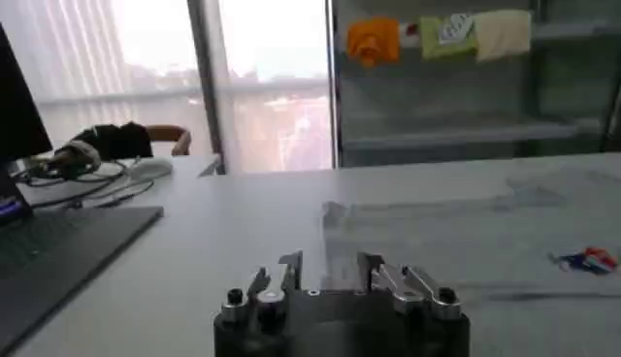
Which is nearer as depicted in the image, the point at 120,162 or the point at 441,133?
the point at 120,162

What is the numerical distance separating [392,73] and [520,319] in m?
1.39

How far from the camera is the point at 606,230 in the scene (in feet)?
1.37

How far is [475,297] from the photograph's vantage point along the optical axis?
1.037 ft

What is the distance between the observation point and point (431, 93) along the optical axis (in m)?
1.54

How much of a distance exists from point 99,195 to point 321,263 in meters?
0.53

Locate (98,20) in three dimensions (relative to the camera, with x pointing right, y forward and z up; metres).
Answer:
(-1.163, 1.732, 0.882)

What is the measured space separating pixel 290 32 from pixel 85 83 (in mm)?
1238

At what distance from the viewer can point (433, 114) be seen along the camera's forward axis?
155.2cm

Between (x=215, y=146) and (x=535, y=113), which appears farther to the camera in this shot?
(x=215, y=146)

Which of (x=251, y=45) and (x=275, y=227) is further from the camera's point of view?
(x=251, y=45)

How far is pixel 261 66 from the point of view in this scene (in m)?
1.74

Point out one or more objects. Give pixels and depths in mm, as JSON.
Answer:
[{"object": "shirt", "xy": [466, 234], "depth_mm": 432}]

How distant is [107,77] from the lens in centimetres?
183.5

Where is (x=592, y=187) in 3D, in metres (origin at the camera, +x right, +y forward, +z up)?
(0.482, 0.545, -0.009)

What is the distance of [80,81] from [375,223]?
2094 millimetres

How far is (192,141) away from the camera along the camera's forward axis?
6.341ft

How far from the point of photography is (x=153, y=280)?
380 millimetres
